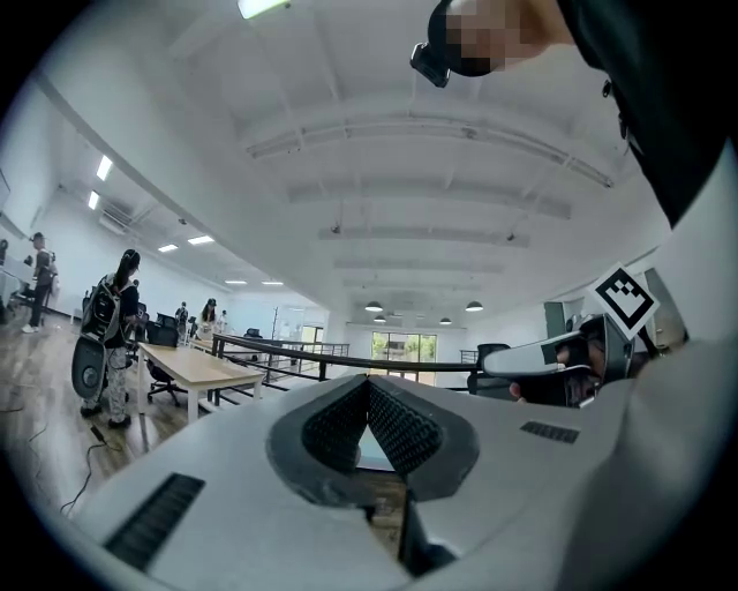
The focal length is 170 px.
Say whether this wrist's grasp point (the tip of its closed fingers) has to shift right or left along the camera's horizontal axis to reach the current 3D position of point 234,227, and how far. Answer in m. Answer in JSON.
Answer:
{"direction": "left", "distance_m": 1.752}

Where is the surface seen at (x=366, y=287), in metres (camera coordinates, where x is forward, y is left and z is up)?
(7.076, -0.001, 0.125)

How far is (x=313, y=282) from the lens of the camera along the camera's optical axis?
453.9 cm

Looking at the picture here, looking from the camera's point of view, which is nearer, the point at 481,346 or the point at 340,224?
the point at 481,346

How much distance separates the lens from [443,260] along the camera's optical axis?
5227 millimetres

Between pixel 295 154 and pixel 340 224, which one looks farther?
pixel 340 224

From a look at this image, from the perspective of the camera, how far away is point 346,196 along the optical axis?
284.5 centimetres

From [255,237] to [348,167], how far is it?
71.54 inches

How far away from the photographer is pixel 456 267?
5.32m

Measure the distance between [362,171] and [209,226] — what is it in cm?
231.3

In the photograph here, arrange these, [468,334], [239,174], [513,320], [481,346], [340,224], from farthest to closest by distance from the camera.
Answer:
[468,334] → [513,320] → [340,224] → [239,174] → [481,346]

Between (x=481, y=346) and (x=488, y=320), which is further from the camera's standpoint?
(x=488, y=320)

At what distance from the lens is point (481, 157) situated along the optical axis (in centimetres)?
190.6

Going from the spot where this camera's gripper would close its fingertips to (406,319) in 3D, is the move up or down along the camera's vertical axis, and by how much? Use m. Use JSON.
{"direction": "down", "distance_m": 1.115}

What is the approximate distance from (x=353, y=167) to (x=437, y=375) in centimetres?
867.5

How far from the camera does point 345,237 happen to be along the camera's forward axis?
4.31 m

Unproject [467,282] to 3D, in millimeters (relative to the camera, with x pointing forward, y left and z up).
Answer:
(6306, -4016, 349)

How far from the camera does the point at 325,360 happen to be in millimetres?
1585

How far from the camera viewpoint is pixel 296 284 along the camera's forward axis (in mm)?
3760

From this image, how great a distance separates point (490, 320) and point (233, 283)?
10059 millimetres

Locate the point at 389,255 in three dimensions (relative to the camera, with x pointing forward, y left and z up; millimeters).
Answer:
(5319, -719, 1104)

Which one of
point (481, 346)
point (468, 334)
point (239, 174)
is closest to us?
point (481, 346)

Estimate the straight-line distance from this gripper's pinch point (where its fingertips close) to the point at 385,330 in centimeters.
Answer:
706.0

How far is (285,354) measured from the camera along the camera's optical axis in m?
1.66

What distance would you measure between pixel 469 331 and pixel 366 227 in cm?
648.0

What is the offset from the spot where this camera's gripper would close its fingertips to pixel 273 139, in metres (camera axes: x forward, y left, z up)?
(1.539, 1.192, 2.009)

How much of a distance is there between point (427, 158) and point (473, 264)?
4.24m
